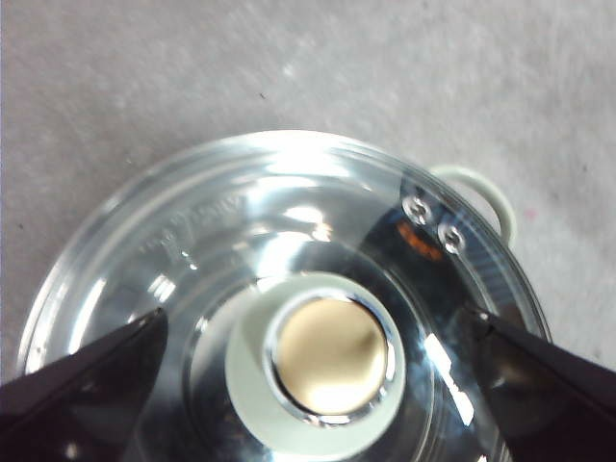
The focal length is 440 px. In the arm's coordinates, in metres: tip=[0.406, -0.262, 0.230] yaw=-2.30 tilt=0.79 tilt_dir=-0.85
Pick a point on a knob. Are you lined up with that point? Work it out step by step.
Knob: at (322, 361)
Where the gripper would land, going straight down: (307, 334)
Gap right in the picture ≈ 0.005 m
Gap up in the picture ≈ -0.009 m
Picture right, in the arm's axes = (cos(yaw), sin(yaw)) = (cos(-2.30), sin(-2.30)) = (-0.666, -0.746)
Picture up, in the arm's axes = (-sin(yaw), cos(yaw)) = (0.746, -0.666)
Move = gap right × picture right + gap up × picture up = 0.005 × (-0.666, -0.746) + (-0.009) × (0.746, -0.666) = (-0.010, 0.002) m
New position = tip + move = (0.406, -0.262) + (-0.010, 0.002) = (0.396, -0.260) m
Distance to move = √((-0.010)² + 0.002²) = 0.010 m
Lined up (within 0.02 m)? 0.010 < 0.02, so yes
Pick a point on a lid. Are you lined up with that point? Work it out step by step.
Lid: at (193, 250)
Where the gripper would land, going straight down: (307, 334)
Gap right in the picture ≈ -0.057 m
Gap up in the picture ≈ 0.063 m
Picture right, in the arm's axes = (cos(yaw), sin(yaw)) = (cos(-2.30), sin(-2.30)) = (-0.666, -0.746)
Picture up, in the arm's axes = (-sin(yaw), cos(yaw)) = (0.746, -0.666)
Move = gap right × picture right + gap up × picture up = -0.057 × (-0.666, -0.746) + 0.063 × (0.746, -0.666) = (0.085, 0.001) m
New position = tip + move = (0.406, -0.262) + (0.085, 0.001) = (0.491, -0.261) m
Distance to move = √(0.085² + 0.001²) = 0.085 m
Lined up (within 0.02 m)? 0.085 ≥ 0.02, so no
